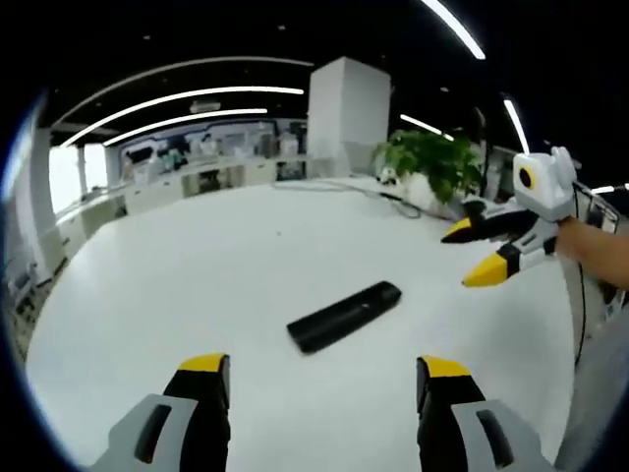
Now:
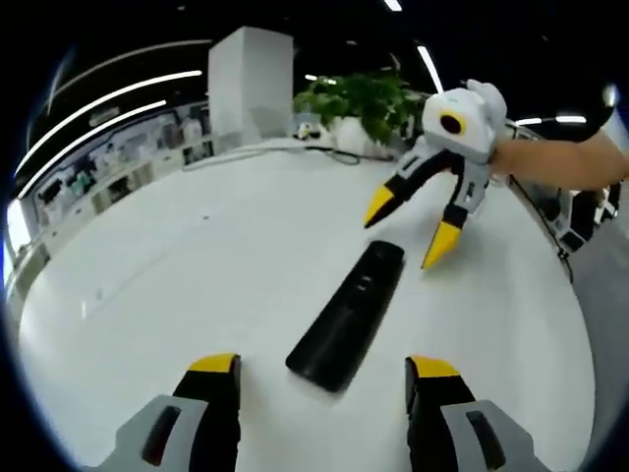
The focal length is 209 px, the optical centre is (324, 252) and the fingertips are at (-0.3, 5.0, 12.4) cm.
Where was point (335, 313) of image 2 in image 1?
[338, 311]
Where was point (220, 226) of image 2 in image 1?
[287, 245]
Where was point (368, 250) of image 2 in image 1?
[376, 285]
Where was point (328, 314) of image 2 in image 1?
[332, 310]
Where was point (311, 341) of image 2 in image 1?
[310, 322]
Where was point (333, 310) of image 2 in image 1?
[334, 310]
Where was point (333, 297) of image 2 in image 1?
[339, 302]
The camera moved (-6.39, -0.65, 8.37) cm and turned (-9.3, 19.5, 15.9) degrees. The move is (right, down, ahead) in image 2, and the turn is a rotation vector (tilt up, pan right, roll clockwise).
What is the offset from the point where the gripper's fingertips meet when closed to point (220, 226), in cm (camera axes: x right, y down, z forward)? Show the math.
Same point in image 1: (287, 245)
Lens distortion: too large to triangulate
Estimated depth: about 26.5 cm
Right of the camera: about -14.6 cm
Down from the camera: about -3.7 cm
From the fingertips = (right, down, depth) - fingertips = (-14.6, -3.7, 26.5) - (-0.3, 5.0, 12.4) = (-14.3, -8.7, 14.1) cm
Between the fingers? no
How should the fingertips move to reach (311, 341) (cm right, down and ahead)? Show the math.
Same point in image 1: (310, 322)
Lens distortion: small
Corrected for the turn = (310, 322) rotated by (9.3, -19.5, -15.9) degrees = (253, 301)
Parallax in x = 253 - 311 = -58 px
Pixels from centre = 253 - 324 = -71 px
Depth = (focal length * move right - pixels from centre * move ahead) / parallax = (209 * (-6.39) - (-71) * 8.37) / (-58) = (-1335.51 - (-594.27)) / (-58) = -741.24 / (-58) = 12.8 cm
Right of the camera: about -0.9 cm
Down from the camera: about 5.8 cm
From the fingertips = (right, down, depth) - fingertips = (-0.9, 5.8, 12.8) - (-0.3, 5.0, 12.4) = (-0.6, 0.8, 0.4) cm
Between the fingers? yes
